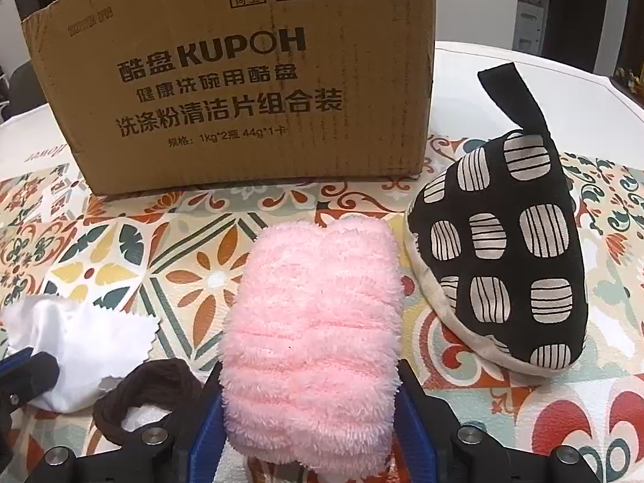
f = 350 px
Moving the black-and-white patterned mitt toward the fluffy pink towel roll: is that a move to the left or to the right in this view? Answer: left
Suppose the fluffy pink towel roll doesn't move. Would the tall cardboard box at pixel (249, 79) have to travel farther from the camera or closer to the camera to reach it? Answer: closer
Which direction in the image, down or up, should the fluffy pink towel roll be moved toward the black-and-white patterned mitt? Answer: up
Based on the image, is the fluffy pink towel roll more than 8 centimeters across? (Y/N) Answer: N
